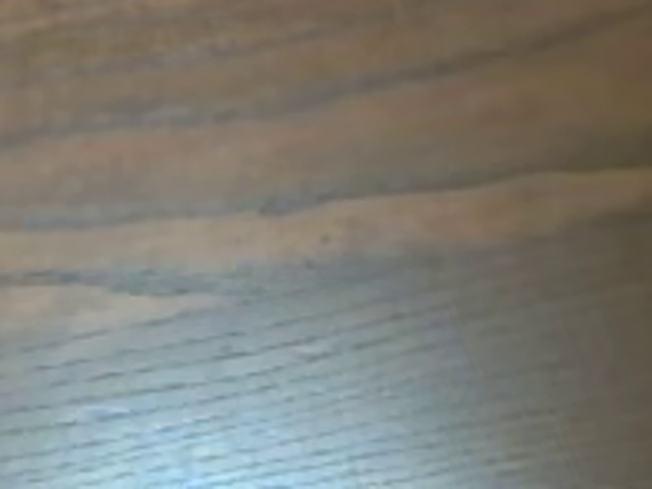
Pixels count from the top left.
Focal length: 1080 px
camera to the point at (104, 470) distance pls
[A] 11.6 inches
[B] 21.3 inches
[A]
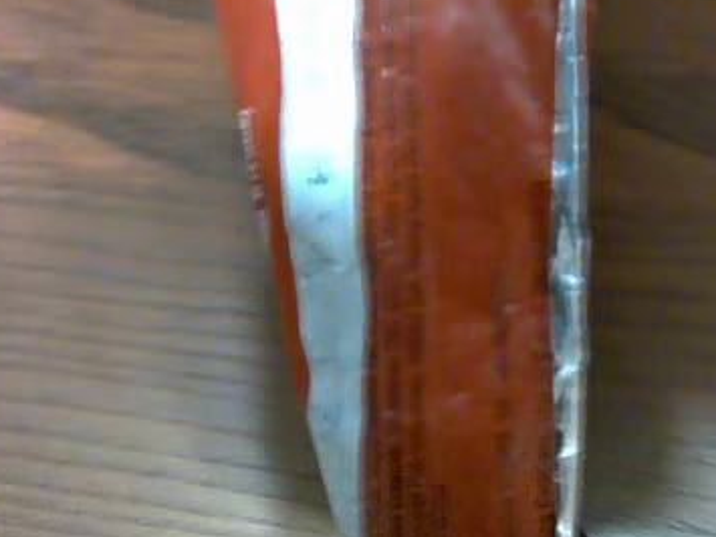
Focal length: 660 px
camera to the point at (87, 265) distance pls
[A] 1.6 inches
[B] 1.0 inches
[C] 2.6 inches
[D] 4.0 inches
[D]
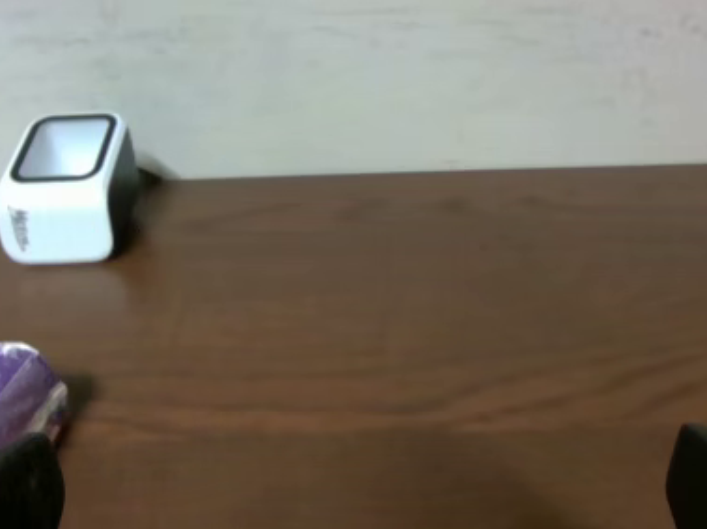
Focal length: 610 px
camera to the point at (49, 129) distance pls
[A] 19.9 inches
[B] 13.5 inches
[A]
